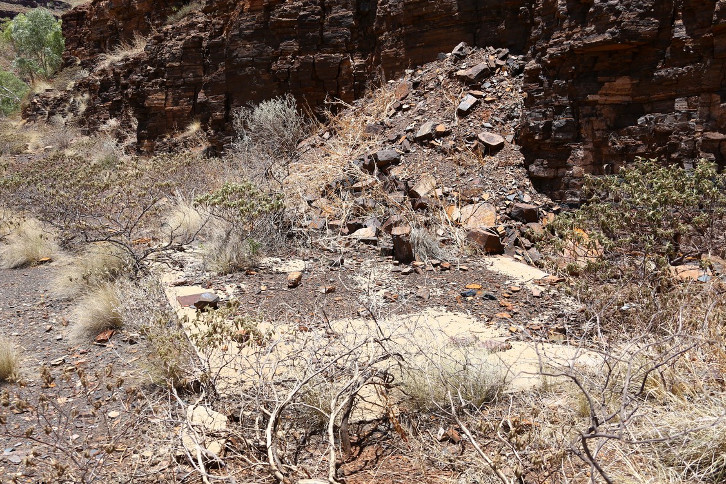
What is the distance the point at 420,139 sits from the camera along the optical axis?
29.4 ft

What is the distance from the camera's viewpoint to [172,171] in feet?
30.9

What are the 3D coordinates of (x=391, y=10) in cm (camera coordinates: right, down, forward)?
(58, -484, 1078)

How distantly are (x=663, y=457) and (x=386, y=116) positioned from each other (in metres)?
8.44

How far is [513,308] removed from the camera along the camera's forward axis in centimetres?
496

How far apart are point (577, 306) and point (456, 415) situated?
2.36m

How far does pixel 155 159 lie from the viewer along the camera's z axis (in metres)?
11.2

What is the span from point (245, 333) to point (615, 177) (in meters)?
4.13

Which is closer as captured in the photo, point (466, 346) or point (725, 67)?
point (466, 346)

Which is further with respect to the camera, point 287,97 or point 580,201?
point 287,97

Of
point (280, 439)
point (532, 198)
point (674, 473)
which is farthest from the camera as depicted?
point (532, 198)

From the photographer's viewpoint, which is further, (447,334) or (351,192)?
(351,192)

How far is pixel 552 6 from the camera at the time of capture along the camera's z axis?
302 inches

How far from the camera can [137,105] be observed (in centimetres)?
1526

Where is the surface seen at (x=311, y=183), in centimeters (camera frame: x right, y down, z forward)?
(-91, -103, 910)

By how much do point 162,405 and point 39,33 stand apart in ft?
85.2

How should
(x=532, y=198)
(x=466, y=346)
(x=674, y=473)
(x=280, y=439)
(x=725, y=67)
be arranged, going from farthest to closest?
(x=532, y=198), (x=725, y=67), (x=466, y=346), (x=280, y=439), (x=674, y=473)

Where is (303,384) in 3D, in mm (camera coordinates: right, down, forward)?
(-332, 790, 2892)

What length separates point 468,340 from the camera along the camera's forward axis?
4.10 m

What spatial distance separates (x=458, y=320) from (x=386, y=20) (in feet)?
26.9

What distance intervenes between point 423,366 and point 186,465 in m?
1.58

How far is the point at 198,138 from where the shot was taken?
13.5 m

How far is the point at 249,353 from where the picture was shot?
3912mm
